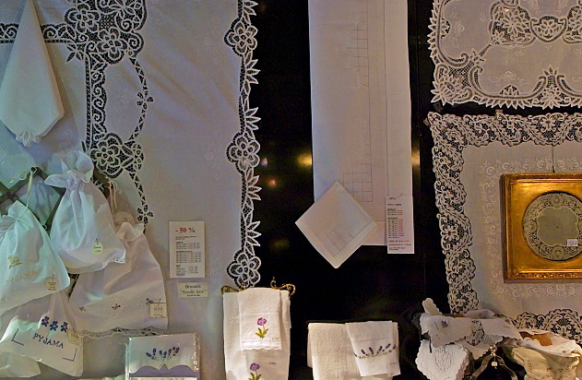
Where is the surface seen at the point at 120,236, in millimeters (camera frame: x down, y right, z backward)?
(220, -804, -2939)

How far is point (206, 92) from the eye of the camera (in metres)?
3.17

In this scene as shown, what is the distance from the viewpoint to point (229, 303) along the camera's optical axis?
301 cm

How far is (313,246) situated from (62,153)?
1316 mm

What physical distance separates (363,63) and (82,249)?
1.64 m

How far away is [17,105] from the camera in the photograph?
3012 mm

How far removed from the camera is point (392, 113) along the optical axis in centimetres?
320

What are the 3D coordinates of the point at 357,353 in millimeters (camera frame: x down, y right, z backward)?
(773, 312, -2968)

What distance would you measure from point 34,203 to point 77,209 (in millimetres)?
276

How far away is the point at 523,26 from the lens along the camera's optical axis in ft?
10.8

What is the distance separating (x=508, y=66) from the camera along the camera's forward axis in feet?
10.7

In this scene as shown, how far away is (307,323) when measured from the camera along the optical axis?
3090 millimetres

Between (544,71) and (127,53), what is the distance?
6.82 feet

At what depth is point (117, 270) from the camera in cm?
295

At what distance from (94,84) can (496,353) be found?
2316mm

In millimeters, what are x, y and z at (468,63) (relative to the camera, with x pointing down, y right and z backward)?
(-629, 880, -3248)

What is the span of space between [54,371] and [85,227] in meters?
0.77

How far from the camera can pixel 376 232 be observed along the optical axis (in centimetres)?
314
